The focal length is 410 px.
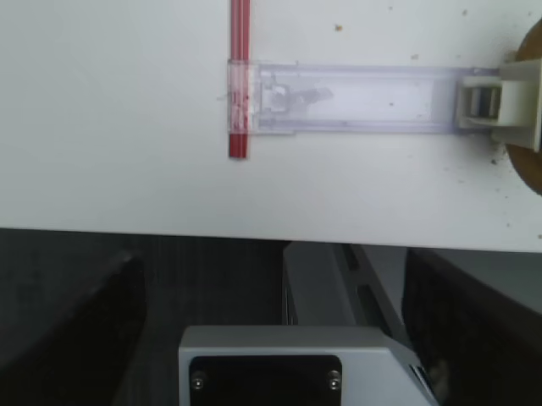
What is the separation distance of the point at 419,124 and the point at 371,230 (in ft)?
0.212

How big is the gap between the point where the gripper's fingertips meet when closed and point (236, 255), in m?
0.941

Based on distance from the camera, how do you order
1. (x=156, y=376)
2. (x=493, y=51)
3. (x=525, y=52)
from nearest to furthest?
(x=525, y=52) → (x=493, y=51) → (x=156, y=376)

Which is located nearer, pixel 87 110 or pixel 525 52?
pixel 525 52

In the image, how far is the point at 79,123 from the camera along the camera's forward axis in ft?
0.761

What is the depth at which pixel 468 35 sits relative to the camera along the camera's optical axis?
0.216 m

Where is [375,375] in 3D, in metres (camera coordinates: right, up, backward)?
(0.057, -0.106, -0.230)

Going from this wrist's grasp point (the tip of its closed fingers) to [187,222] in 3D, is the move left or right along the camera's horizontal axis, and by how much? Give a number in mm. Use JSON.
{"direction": "left", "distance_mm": 50}

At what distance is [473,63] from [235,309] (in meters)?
0.967

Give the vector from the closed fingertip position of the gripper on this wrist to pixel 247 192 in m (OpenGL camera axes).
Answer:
(-0.015, 0.023, -0.116)

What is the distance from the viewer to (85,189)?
23.9 centimetres

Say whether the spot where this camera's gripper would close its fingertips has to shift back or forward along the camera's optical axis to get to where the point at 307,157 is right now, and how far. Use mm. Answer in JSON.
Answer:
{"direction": "forward", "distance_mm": 110}

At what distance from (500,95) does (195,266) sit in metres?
0.961

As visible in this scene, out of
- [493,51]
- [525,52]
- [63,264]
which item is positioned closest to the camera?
[525,52]

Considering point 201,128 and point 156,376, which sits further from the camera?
point 156,376

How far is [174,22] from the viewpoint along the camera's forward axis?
0.721ft

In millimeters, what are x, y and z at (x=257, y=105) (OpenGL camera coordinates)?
(-8, 43, -226)

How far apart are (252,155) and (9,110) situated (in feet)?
0.448

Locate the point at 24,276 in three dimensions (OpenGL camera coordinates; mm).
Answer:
(-623, -233, -1055)

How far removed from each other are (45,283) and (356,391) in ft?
3.412

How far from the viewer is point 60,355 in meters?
0.076

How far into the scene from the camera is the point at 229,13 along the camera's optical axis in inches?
8.58

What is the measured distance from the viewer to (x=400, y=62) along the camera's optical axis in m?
0.220

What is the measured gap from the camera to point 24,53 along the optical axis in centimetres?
22.5

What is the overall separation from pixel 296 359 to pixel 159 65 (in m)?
0.174

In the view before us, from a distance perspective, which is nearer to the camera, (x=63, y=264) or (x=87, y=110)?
(x=87, y=110)

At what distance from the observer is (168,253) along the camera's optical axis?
1055 mm
